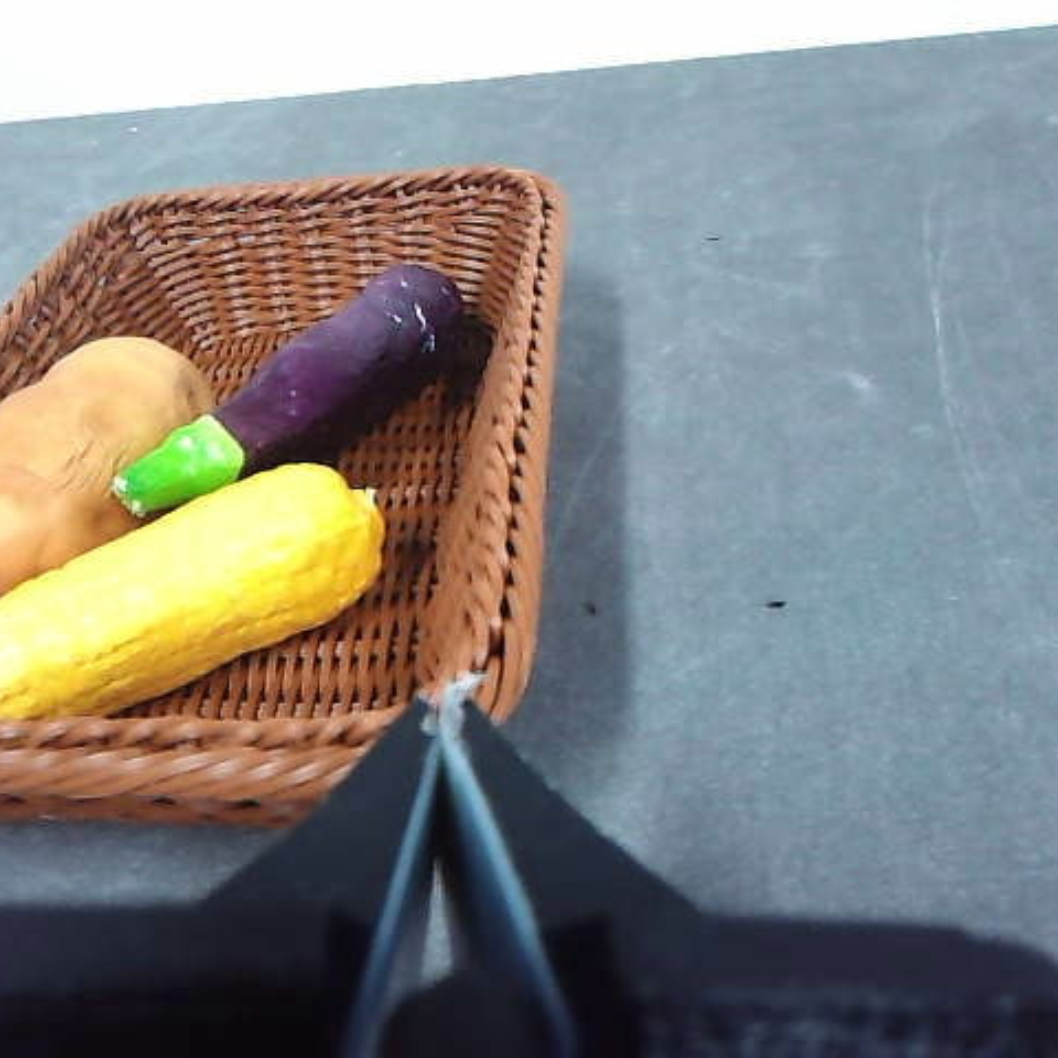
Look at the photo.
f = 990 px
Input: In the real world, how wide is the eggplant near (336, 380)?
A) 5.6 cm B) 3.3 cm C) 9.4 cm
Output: B
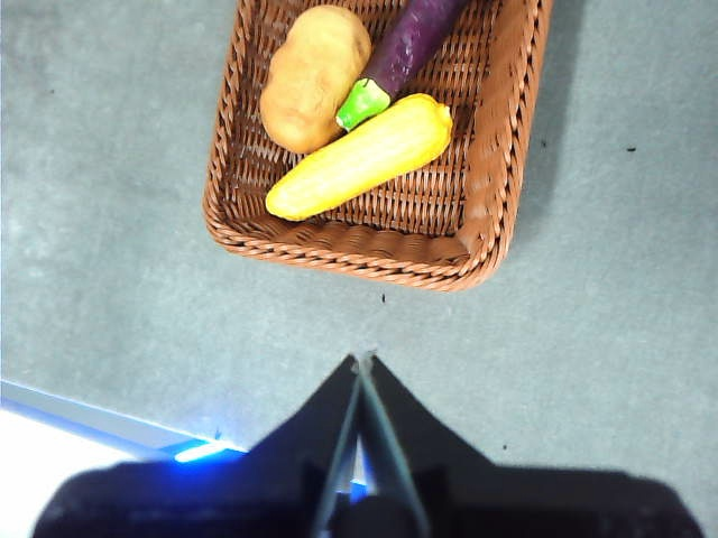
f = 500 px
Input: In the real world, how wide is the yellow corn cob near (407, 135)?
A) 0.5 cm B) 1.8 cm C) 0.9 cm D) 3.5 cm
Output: D
